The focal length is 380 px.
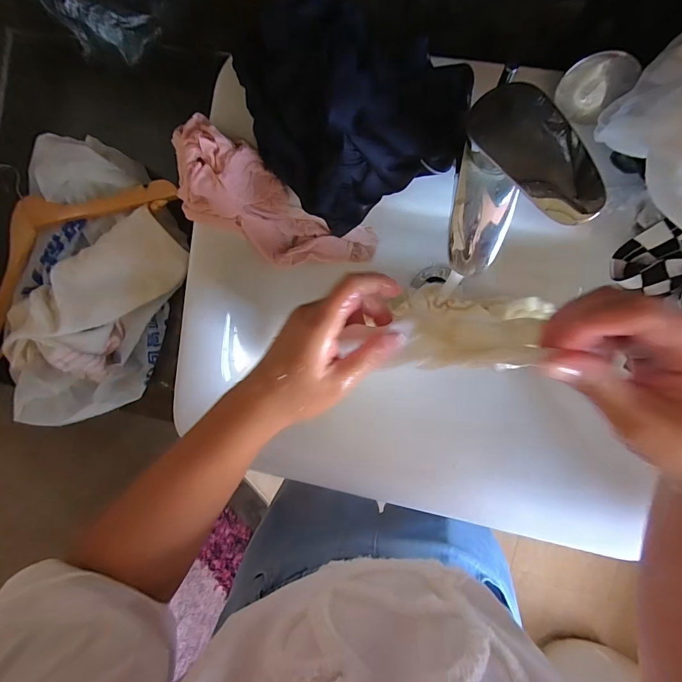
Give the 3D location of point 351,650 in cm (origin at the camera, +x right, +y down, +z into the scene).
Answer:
(0.6, 17.2, 21.2)

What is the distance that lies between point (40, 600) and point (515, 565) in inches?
50.66

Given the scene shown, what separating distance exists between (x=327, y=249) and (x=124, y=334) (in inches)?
11.77

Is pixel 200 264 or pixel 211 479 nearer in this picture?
pixel 211 479

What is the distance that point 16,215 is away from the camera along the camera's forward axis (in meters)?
0.518

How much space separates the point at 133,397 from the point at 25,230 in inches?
10.59

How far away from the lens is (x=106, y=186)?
0.459 meters

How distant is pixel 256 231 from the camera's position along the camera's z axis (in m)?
0.405

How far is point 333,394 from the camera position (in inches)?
9.87

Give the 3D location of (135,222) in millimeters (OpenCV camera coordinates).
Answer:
(-247, -142, 456)

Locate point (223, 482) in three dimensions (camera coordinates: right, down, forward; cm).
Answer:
(-8.4, 10.1, 27.0)

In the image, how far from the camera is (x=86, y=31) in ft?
1.164

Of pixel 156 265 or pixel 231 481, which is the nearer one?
pixel 231 481

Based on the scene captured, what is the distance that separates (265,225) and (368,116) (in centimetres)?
16.7

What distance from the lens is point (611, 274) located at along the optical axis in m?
0.352

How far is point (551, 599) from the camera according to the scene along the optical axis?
110.6 centimetres

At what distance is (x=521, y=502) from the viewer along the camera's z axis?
0.396 meters

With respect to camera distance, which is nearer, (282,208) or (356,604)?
(356,604)

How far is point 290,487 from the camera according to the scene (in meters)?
0.589

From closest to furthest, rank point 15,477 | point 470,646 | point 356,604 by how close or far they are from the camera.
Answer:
point 470,646 < point 356,604 < point 15,477

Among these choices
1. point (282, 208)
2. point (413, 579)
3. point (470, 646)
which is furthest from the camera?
point (282, 208)

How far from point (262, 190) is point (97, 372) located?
13.04 inches

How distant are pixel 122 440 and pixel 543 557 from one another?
3.907 ft
